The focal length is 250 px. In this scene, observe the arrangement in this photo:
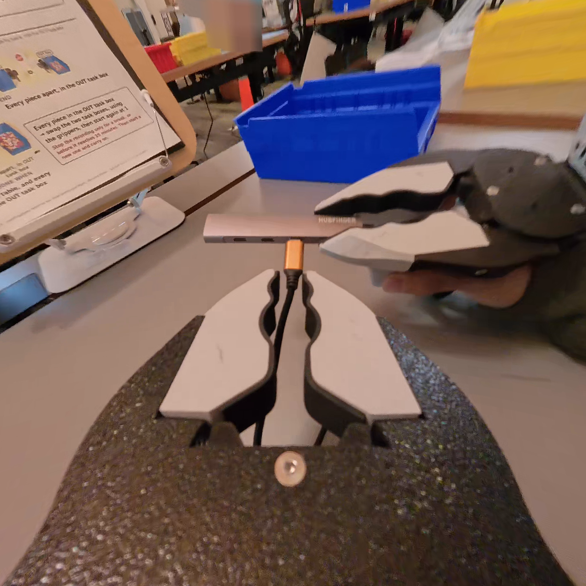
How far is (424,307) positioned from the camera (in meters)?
0.246

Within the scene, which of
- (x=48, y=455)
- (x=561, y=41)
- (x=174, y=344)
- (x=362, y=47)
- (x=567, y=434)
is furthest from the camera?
(x=362, y=47)

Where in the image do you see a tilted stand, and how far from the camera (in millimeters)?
(71, 123), 293 millimeters

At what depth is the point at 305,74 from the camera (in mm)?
2804

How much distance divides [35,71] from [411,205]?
417 mm

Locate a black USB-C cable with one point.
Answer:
(281, 326)

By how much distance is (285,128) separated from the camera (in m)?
0.389

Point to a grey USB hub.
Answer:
(261, 226)

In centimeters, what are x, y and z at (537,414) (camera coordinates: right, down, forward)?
(16.8, 8.4, 17.6)

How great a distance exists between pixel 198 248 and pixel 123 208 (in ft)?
0.846

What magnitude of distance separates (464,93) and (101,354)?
0.819m

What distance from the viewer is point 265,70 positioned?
476.5cm

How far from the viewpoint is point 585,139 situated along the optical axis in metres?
0.140

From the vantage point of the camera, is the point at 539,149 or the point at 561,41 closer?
the point at 539,149

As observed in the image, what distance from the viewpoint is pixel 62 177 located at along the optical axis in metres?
0.288

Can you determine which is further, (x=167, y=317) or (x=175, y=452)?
(x=167, y=317)

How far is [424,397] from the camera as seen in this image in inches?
2.61

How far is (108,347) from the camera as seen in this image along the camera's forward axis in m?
0.281

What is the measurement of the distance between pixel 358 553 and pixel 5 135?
43.3 centimetres

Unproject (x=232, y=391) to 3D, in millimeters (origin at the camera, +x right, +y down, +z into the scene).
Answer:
(-16, 26, 67)

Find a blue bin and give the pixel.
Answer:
(343, 136)
